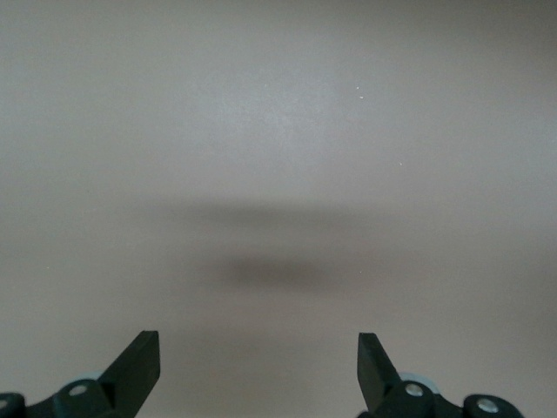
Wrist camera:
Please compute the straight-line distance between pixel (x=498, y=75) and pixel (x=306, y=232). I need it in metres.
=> 0.323 metres
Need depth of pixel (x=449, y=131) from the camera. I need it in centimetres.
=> 44.5 centimetres
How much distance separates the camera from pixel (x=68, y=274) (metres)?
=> 0.470 metres
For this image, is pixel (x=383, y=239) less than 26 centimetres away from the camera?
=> no
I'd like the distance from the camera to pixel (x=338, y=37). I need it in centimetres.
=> 42.6 centimetres
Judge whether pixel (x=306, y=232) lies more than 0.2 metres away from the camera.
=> yes
